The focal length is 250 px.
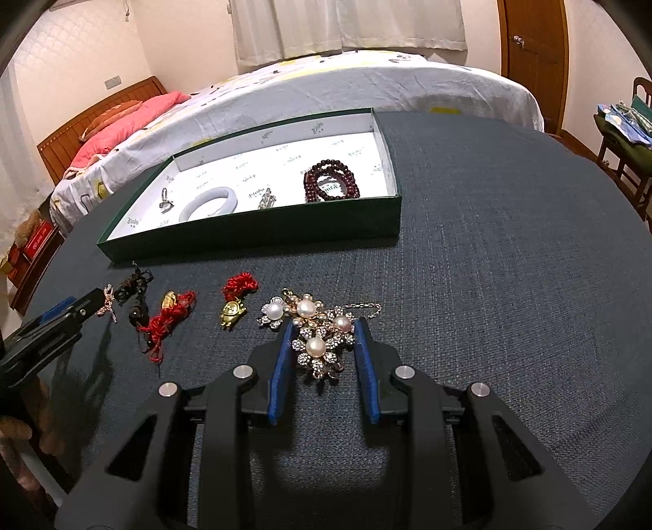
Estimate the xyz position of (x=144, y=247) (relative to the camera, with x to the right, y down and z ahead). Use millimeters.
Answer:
(-176, -15, 199)

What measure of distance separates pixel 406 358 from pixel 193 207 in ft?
0.83

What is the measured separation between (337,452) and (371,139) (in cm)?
31.0

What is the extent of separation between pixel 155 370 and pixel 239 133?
12.49 inches

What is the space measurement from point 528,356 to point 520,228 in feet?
0.36

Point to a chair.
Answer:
(634, 153)

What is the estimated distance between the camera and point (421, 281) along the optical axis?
14.5 centimetres

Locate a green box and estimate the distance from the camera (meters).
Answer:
(253, 236), 0.180 meters

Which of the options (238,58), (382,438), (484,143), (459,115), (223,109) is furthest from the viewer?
(238,58)

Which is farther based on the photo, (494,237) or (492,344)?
(494,237)

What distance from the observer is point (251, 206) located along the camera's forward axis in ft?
0.75

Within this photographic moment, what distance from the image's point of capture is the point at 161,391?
0.199 ft

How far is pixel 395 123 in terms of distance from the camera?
347mm

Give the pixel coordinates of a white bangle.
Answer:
(210, 202)

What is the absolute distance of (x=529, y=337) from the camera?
104 mm

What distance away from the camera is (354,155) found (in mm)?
258

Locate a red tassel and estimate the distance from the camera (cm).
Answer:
(234, 305), 15.1 cm

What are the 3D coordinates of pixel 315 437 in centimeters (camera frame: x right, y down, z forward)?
(-0.4, 8.3, 9.8)

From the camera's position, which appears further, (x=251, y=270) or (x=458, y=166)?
(x=458, y=166)

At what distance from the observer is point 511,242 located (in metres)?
0.15

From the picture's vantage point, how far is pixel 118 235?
0.786 ft
